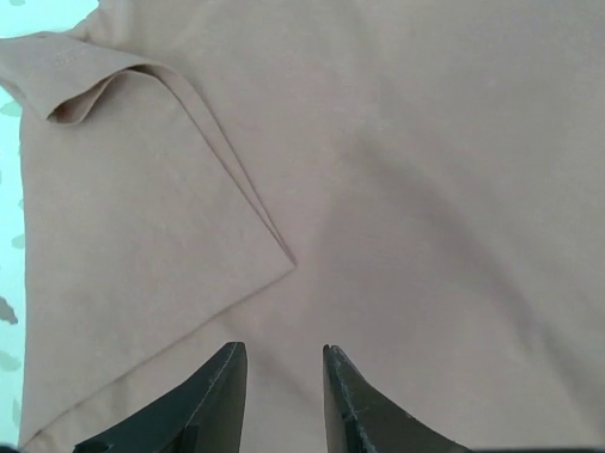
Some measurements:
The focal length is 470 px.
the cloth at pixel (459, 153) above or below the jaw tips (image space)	above
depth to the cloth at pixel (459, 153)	20 cm
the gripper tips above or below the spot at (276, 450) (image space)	above
